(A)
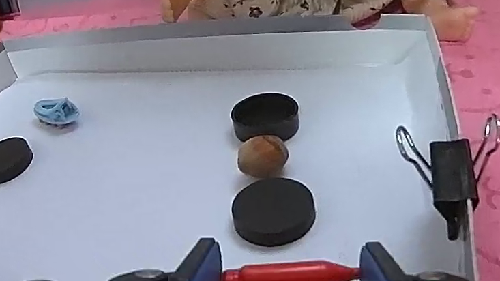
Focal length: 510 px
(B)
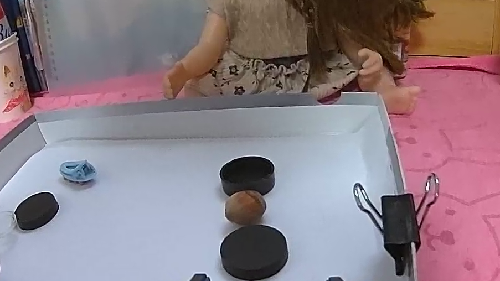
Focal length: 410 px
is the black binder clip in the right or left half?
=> right
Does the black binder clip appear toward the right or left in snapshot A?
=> right
